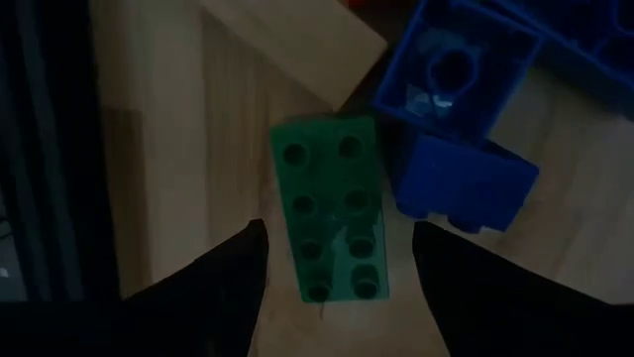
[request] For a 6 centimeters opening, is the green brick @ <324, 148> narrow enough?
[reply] Yes
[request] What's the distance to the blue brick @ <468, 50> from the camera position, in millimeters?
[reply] 80
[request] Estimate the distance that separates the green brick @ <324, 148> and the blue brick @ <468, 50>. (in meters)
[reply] 0.045
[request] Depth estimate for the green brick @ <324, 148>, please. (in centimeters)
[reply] 9.4
